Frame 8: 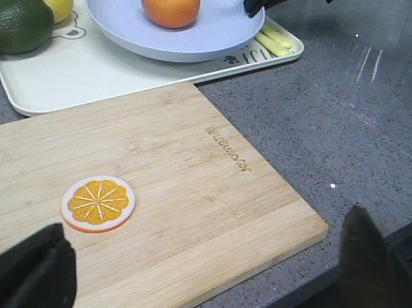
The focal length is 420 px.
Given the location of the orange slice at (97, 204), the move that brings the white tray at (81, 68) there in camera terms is 0.064 m to the right, 0.144 m down and 0.163 m back.
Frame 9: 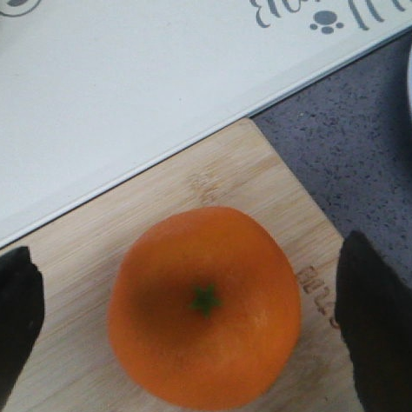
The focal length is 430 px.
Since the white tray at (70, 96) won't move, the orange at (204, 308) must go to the left in the image to meet it.
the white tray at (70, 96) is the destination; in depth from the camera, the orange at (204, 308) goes farther
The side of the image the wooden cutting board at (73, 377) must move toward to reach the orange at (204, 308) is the right.
